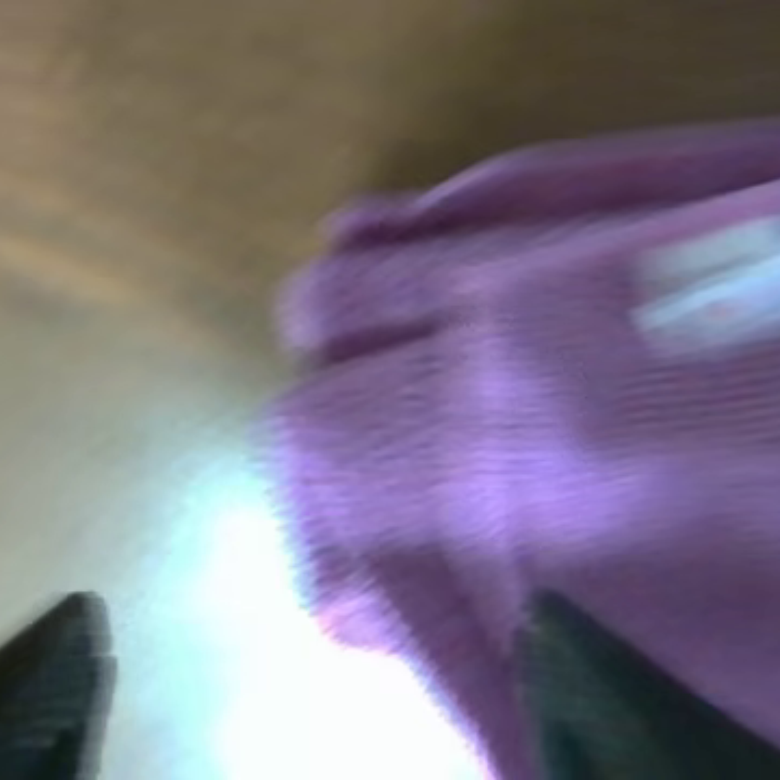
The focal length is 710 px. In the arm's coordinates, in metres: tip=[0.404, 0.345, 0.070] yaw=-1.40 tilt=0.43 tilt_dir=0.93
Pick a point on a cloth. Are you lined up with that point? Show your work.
Cloth: at (746, 495)
Where the gripper would land: (396, 507)
Gap right in the picture ≈ 0.069 m
Gap up in the picture ≈ 0.010 m
Picture right, in the arm's axes = (cos(yaw), sin(yaw)) = (cos(-1.40), sin(-1.40)) = (0.170, -0.985)
Picture up, in the arm's axes = (-sin(yaw), cos(yaw)) = (0.985, 0.170)
Move = gap right × picture right + gap up × picture up = 0.069 × (0.170, -0.985) + 0.010 × (0.985, 0.170) = (0.022, -0.066) m
New position = tip + move = (0.404, 0.345) + (0.022, -0.066) = (0.426, 0.279) m
Distance to move = √(0.022² + (-0.066)²) = 0.070 m
Lined up (within 0.02 m)? 0.070 ≥ 0.02, so no
